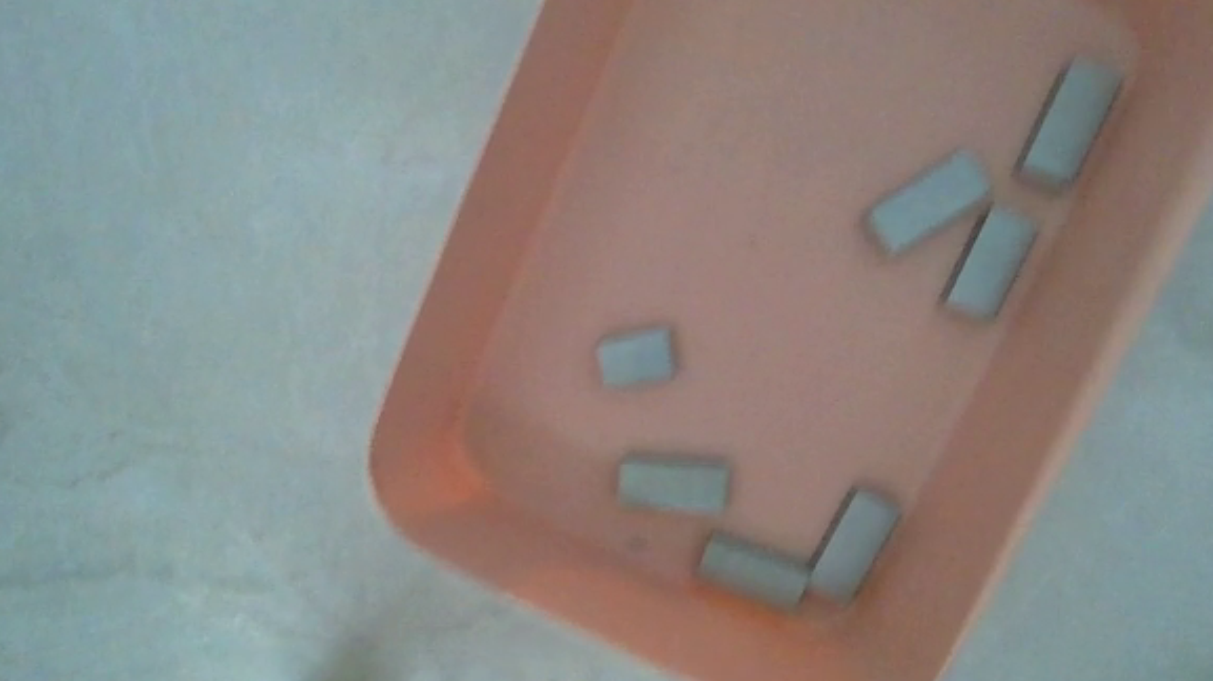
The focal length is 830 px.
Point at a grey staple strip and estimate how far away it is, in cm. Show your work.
Position in the image: (947, 190)
Edge pixels: (876, 234), (984, 169)
Apparent span = sqrt((984 - 876)^2 + (234 - 169)^2) = 126 px
Real span: about 2.8 cm
Distance from the camera = focal length * real span / apparent span = 830 * 2.8 / 126 = 18.4 cm
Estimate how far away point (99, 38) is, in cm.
21.6
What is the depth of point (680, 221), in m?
0.203
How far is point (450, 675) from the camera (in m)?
0.228
